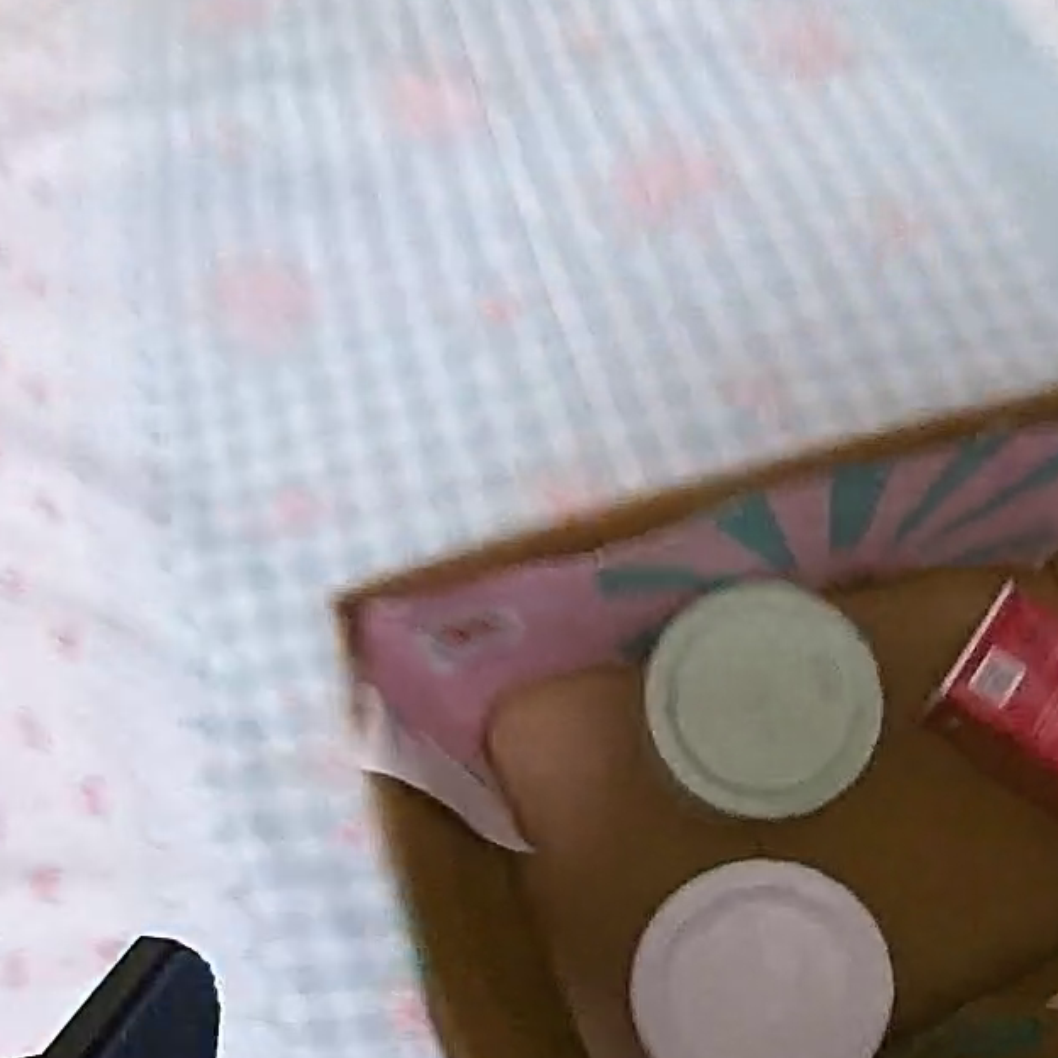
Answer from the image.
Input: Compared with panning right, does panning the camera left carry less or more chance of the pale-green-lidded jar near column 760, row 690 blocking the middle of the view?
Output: less
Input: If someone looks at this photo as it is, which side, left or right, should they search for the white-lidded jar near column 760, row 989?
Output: right
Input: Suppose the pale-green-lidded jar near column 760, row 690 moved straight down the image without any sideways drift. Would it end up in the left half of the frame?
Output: no
